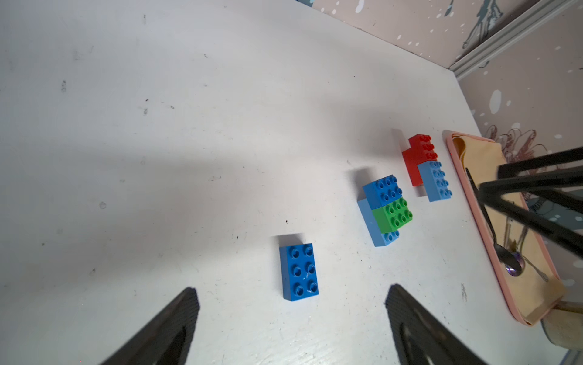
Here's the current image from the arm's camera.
Q: Which side, right or left, should the arm veer to avoid clipping the green brick at (393, 216)?
A: Left
Q: Suppose a toss meant for the green brick at (393, 216) hit the blue brick at (296, 256) instead. Did it go wide to the left or right of the target, as seen by the camera?
A: Left
